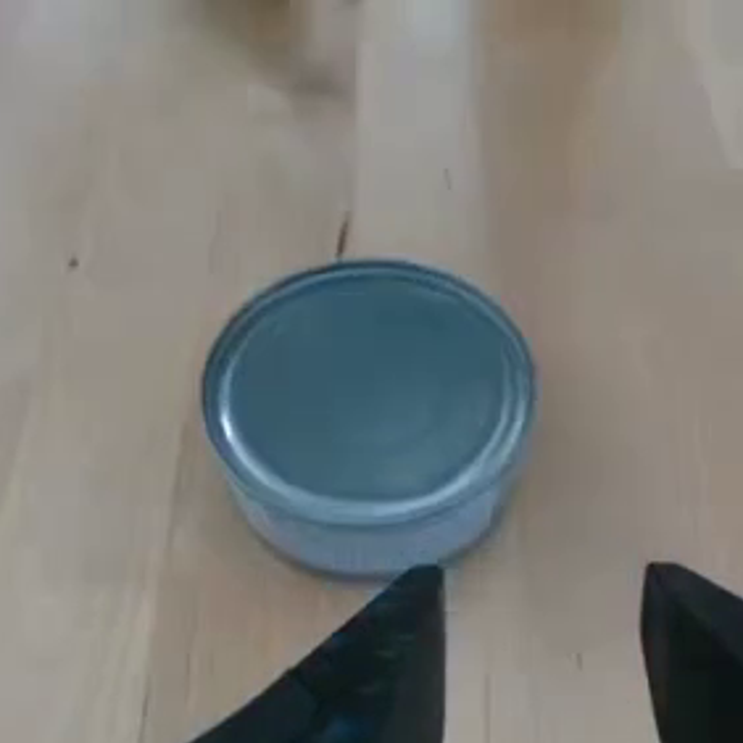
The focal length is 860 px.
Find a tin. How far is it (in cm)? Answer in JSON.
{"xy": [370, 409], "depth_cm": 21.1}
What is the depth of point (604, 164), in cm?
32.2
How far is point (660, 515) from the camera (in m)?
0.240
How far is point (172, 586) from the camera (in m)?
0.223
